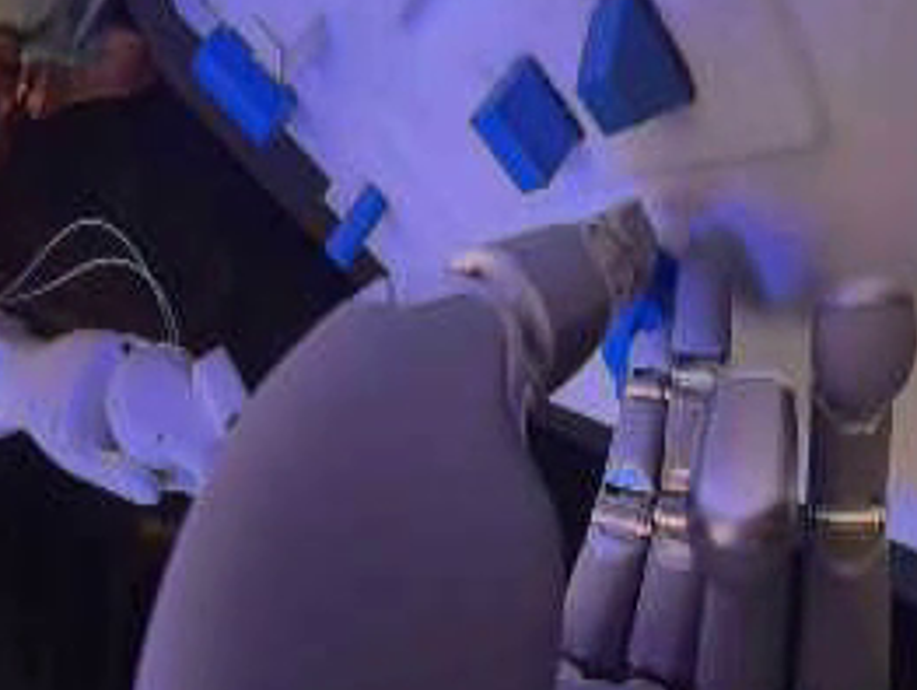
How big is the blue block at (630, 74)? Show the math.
Real size: about 2.0 cm
Opposite edges: (595, 5), (652, 117)
Apparent size = sqrt((652 - 595)^2 + (117 - 5)^2) = 126 px
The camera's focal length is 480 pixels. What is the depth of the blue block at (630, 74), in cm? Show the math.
Depth = focal length * real size / apparent size = 480 * 2.0 / 126 = 7.6 cm
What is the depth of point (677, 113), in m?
0.09
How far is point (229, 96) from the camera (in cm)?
21.5
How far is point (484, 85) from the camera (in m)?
0.13
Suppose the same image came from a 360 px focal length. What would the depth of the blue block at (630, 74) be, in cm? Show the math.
Depth = focal length * real size / apparent size = 360 * 2.0 / 126 = 5.7 cm
